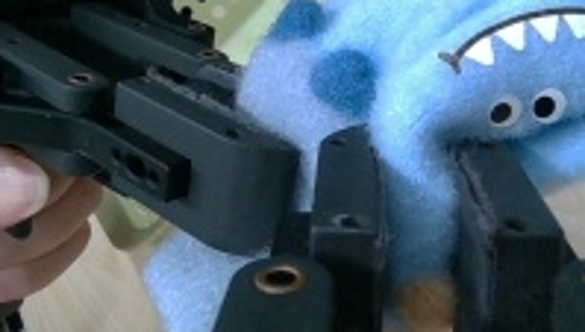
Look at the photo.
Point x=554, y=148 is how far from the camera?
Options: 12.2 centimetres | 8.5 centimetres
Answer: 8.5 centimetres
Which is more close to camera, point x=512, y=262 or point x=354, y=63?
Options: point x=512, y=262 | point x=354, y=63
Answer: point x=512, y=262
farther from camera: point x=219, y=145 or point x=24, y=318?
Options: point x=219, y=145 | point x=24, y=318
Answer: point x=24, y=318
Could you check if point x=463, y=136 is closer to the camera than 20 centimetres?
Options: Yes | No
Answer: Yes
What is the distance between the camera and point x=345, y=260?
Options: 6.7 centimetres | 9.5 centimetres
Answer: 6.7 centimetres
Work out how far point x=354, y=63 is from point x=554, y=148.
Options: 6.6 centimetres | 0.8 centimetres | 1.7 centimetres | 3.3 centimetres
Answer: 3.3 centimetres
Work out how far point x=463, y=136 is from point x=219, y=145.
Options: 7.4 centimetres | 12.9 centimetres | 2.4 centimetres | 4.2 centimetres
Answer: 4.2 centimetres
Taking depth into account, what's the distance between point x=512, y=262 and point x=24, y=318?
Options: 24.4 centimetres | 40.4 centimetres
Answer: 40.4 centimetres
